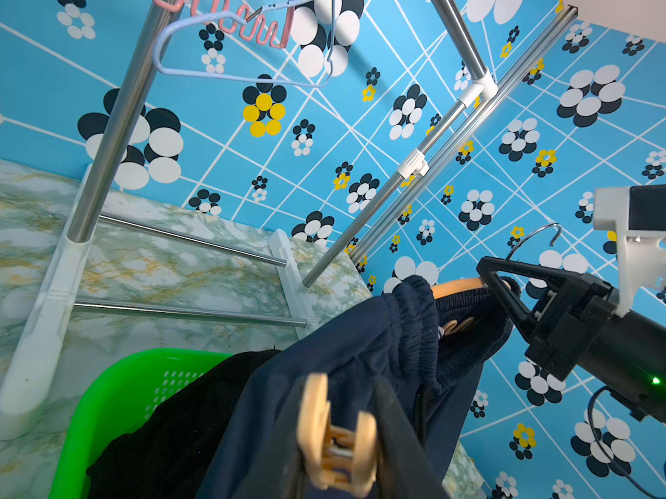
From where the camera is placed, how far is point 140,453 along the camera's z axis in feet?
0.967

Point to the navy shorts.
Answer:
(356, 354)

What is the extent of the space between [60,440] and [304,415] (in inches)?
14.32

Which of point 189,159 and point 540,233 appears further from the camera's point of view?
point 540,233

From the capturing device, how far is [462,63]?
70.8 cm

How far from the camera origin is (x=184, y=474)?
10.56 inches

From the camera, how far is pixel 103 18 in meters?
0.380

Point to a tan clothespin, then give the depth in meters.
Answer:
[334,436], 0.074 meters

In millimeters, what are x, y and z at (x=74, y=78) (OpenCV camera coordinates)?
(-387, -239, 410)

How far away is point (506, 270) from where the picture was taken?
0.878 ft

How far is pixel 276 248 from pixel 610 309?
633 mm

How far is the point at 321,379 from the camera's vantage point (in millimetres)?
82

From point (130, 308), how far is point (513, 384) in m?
0.840

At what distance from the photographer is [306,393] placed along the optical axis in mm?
79

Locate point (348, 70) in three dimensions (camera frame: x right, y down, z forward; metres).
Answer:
(0.034, -0.364, 0.588)

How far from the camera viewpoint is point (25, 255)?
369 mm

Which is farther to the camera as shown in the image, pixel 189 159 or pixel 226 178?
pixel 226 178

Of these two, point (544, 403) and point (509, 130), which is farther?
point (509, 130)

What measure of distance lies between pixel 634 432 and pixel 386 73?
88.2 centimetres
